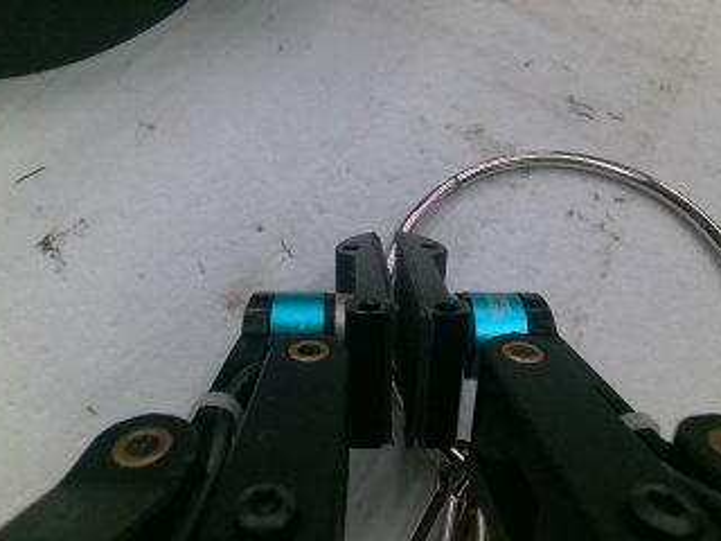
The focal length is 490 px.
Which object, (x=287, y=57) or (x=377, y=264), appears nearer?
(x=377, y=264)

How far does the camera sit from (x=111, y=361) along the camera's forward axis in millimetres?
103

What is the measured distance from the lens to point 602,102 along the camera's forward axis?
5.49 inches

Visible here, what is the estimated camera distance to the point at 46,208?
11.8cm

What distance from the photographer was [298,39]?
0.479ft

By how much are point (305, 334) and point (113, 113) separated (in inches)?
3.86

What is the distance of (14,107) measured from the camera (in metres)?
0.13

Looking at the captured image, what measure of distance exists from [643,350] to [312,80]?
10.9 cm

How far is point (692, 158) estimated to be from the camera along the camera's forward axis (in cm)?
13.2

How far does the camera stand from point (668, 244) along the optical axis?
0.12 meters

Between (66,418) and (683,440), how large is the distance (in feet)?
0.35

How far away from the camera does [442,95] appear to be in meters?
0.14

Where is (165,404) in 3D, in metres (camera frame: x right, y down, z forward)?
(-0.041, 0.028, 0.100)

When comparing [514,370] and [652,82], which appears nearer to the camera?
[514,370]

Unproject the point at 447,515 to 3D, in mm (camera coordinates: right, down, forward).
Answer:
(16, 45, 91)

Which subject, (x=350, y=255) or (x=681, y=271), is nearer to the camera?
(x=350, y=255)

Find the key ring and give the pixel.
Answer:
(656, 208)

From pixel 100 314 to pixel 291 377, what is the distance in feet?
0.21
